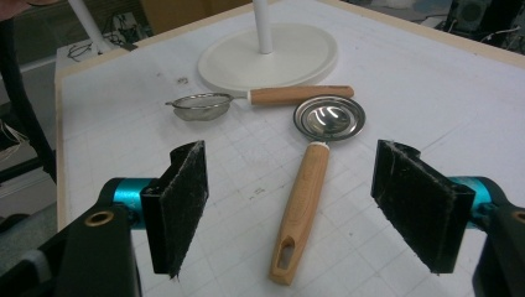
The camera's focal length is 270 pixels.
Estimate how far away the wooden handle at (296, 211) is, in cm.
20.2
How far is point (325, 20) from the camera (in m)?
0.482
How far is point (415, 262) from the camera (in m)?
0.178
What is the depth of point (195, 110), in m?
0.282
